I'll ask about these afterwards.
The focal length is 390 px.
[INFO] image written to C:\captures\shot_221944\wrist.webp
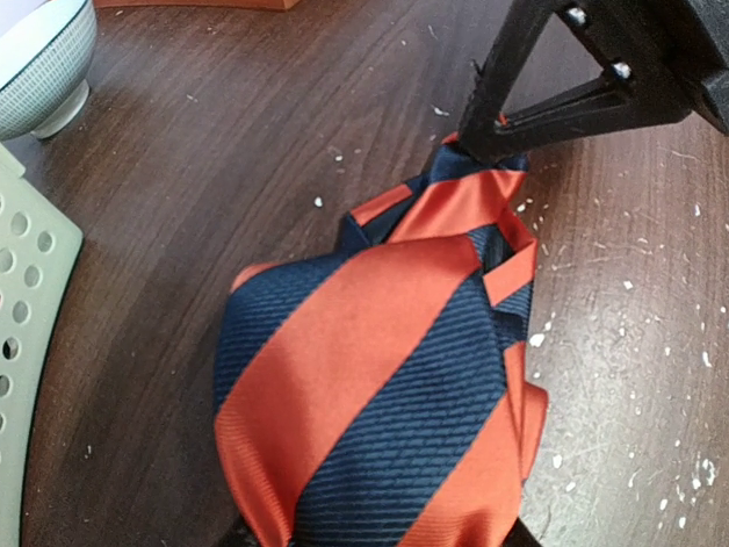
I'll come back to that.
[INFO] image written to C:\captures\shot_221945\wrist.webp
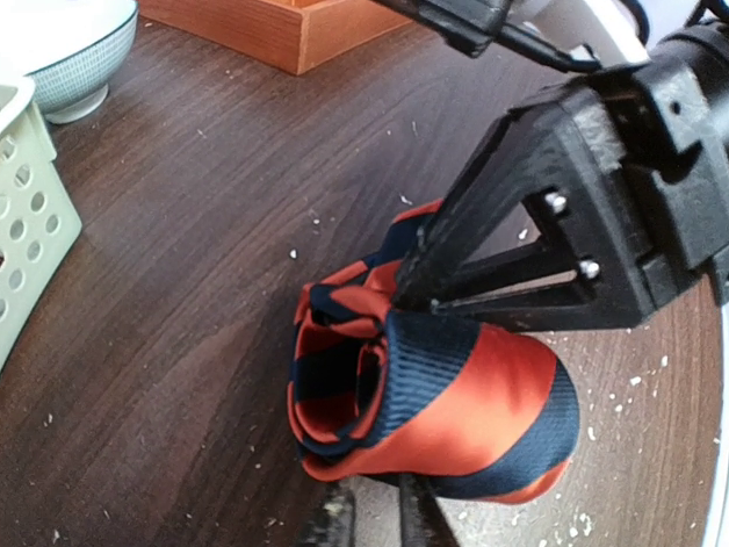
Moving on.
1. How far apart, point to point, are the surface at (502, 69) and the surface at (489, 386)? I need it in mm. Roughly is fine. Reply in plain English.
The real-world distance between the surface at (502, 69) and the surface at (489, 386) is approximately 328 mm.
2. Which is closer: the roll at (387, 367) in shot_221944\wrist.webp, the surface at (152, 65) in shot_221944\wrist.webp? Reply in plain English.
In the comparison between the roll at (387, 367) in shot_221944\wrist.webp and the surface at (152, 65) in shot_221944\wrist.webp, the closer to the camera is the roll at (387, 367) in shot_221944\wrist.webp.
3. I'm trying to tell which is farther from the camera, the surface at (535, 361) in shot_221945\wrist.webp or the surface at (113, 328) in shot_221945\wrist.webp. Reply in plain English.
Between the surface at (535, 361) in shot_221945\wrist.webp and the surface at (113, 328) in shot_221945\wrist.webp, the object deeper in the scene is the surface at (113, 328) in shot_221945\wrist.webp.
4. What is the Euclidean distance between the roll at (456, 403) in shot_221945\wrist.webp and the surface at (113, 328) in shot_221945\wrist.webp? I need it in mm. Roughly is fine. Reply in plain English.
The distance from the roll at (456, 403) in shot_221945\wrist.webp to the surface at (113, 328) in shot_221945\wrist.webp is 142 mm.
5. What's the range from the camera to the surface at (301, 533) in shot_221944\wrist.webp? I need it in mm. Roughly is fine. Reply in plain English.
The surface at (301, 533) in shot_221944\wrist.webp lies at roughly 60 mm from the camera.
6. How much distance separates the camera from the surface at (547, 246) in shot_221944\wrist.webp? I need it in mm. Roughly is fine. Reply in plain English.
The camera sees the surface at (547, 246) in shot_221944\wrist.webp at a depth of 129 mm.
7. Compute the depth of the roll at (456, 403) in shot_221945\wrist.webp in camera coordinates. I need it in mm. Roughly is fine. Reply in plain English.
The camera depth at the roll at (456, 403) in shot_221945\wrist.webp is 73 mm.
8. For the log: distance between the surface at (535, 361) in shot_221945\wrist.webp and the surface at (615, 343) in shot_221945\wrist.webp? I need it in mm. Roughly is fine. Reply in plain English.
As the crow flies, the surface at (535, 361) in shot_221945\wrist.webp to the surface at (615, 343) in shot_221945\wrist.webp is 135 mm.
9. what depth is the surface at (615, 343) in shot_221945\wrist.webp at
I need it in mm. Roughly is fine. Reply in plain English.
The surface at (615, 343) in shot_221945\wrist.webp lies at roughly 178 mm from the camera.
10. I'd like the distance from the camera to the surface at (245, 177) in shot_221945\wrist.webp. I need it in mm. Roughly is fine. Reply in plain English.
The camera is separated from the surface at (245, 177) in shot_221945\wrist.webp by 192 mm.
